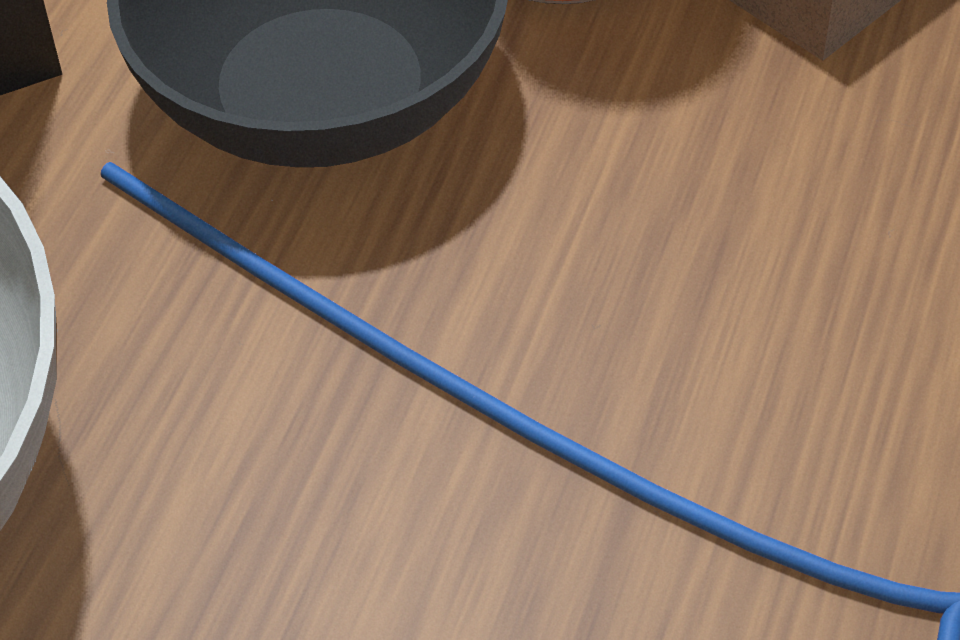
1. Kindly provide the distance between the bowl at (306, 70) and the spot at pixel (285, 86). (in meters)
0.008 m
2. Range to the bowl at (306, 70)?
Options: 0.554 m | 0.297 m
0.554 m
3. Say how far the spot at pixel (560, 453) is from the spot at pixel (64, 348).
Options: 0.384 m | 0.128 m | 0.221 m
0.128 m
